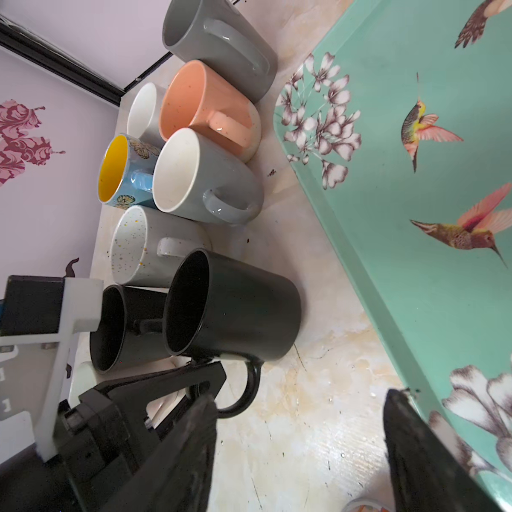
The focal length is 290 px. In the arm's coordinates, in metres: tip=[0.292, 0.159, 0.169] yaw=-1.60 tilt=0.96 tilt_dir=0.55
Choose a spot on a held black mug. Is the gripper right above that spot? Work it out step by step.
Held black mug: pixel (237, 305)
Where the gripper would land: (421, 366)
Error right in the picture ≈ -0.110 m
Error up in the picture ≈ 0.042 m
Picture right, in the arm's axes = (cos(yaw), sin(yaw)) = (cos(-1.60), sin(-1.60)) = (-0.029, -1.000)
Picture up, in the arm's axes = (-sin(yaw), cos(yaw)) = (1.000, -0.029)
Move = error right · picture right + error up · picture up = -0.110 · (-0.029, -1.000) + 0.042 · (1.000, -0.029) = (0.045, 0.109) m
Goal = tip + move = (0.292, 0.159) + (0.045, 0.109) = (0.337, 0.268) m
Length of the move = √(0.045² + 0.109²) = 0.118 m
Lined up (within 0.02 m)? 0.118 ≥ 0.02, so no
